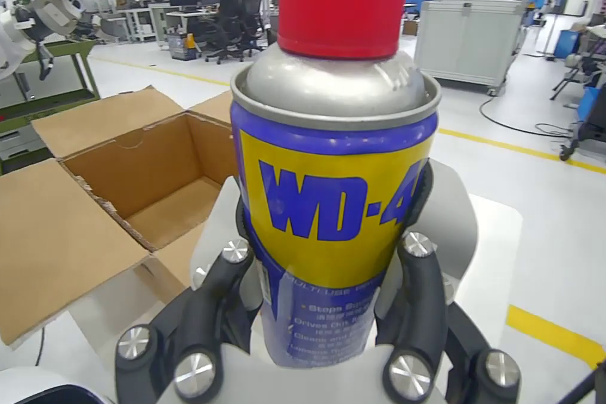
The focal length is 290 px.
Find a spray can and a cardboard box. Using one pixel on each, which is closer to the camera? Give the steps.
Spray can: at (334, 115), depth: about 6.8 cm
Cardboard box: at (127, 191), depth: about 51.7 cm
Depths: 6.8 < 51.7
Closer to the camera: spray can
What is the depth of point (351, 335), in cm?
11.2
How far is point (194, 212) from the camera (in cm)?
54.6
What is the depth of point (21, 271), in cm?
24.1
